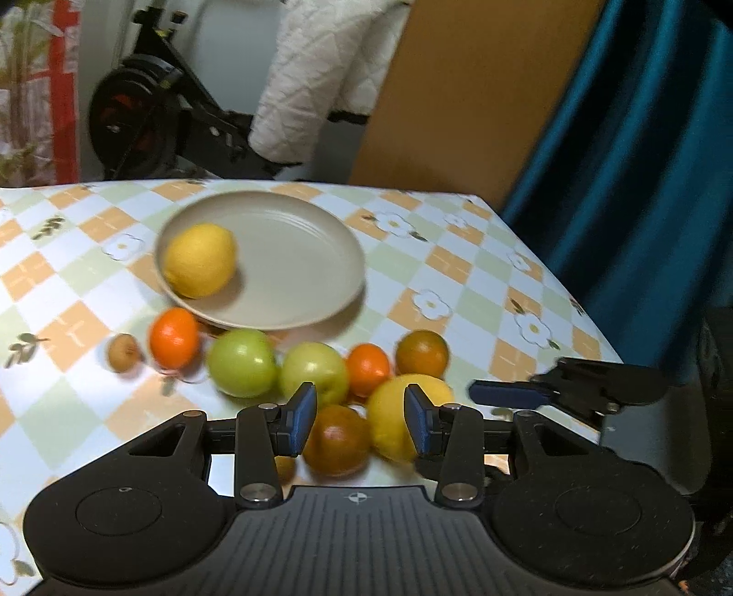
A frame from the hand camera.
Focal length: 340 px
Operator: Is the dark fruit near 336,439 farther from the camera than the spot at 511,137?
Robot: Nope
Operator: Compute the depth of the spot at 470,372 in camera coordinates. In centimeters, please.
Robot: About 29.8 cm
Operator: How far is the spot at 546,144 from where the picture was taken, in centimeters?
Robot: About 52.3 cm
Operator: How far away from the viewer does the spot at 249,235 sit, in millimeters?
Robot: About 330 mm
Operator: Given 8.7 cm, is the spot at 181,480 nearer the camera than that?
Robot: Yep
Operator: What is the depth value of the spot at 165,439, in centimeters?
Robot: About 7.8 cm
